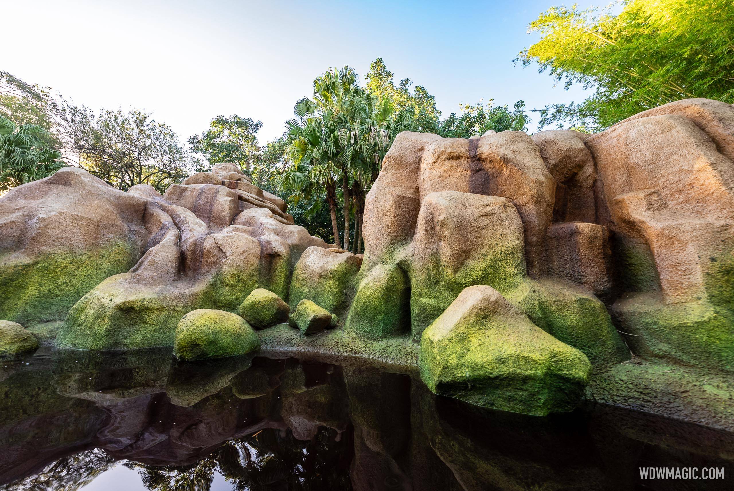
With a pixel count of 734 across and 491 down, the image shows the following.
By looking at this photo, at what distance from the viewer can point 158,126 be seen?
63.7 feet

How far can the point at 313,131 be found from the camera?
1186 centimetres

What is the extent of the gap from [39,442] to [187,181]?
929 cm

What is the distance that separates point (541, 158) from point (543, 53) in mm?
8067

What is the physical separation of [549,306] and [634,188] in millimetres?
2246

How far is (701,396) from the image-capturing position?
10.0 feet

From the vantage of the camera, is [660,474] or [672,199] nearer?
[660,474]

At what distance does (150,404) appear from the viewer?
3330 mm

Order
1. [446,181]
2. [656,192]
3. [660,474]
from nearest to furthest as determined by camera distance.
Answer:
1. [660,474]
2. [656,192]
3. [446,181]

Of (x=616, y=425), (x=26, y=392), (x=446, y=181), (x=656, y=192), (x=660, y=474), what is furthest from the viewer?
(x=446, y=181)

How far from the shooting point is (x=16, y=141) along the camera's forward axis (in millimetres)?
10484

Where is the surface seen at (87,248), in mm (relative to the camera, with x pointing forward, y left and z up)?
(6355, 5763, -56)

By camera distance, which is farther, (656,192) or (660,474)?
(656,192)

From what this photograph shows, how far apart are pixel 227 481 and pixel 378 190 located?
5.19 metres

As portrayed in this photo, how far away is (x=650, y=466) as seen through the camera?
2.27 m

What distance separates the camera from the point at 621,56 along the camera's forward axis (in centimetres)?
840

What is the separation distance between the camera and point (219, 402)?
11.1 ft

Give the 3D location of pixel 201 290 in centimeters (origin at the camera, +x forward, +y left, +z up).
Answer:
(616, 330, -90)

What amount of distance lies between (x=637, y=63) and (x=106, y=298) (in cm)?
1361

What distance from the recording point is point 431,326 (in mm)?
4016

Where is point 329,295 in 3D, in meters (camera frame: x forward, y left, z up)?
(6.43, 0.79, -1.04)

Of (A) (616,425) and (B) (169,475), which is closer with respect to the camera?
(B) (169,475)

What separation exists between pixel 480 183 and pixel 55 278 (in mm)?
8245
